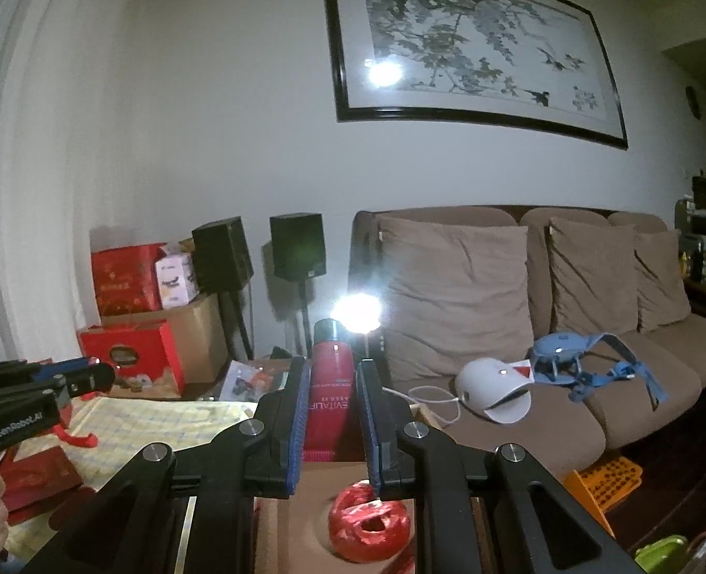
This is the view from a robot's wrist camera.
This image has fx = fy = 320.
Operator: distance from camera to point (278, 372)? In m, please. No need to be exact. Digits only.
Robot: 0.93
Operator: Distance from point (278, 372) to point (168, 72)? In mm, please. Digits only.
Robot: 1376
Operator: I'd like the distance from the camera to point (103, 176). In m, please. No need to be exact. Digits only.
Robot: 0.87
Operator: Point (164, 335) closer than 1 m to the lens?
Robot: Yes
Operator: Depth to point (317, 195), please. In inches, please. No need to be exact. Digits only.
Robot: 48
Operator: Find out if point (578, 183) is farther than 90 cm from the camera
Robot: Yes
